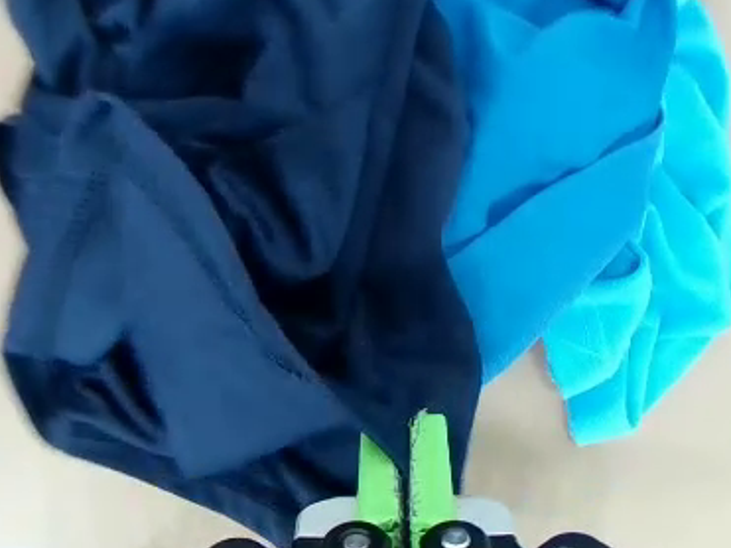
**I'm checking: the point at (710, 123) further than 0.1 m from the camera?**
Yes

